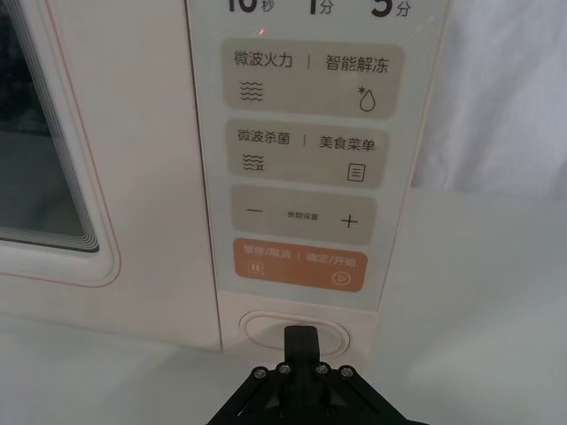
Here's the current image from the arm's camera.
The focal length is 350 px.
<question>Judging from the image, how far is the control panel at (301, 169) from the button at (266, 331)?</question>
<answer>Going straight from the control panel at (301, 169) to the button at (266, 331) covers 9.6 cm.</answer>
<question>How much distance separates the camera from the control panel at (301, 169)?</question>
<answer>The camera is separated from the control panel at (301, 169) by 13.0 cm.</answer>
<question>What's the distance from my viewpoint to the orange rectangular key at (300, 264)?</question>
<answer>Looking through the camera, the orange rectangular key at (300, 264) is about 15.5 cm away.</answer>
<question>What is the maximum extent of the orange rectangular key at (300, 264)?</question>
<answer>The longest measurement of the orange rectangular key at (300, 264) is around 5.8 cm.</answer>
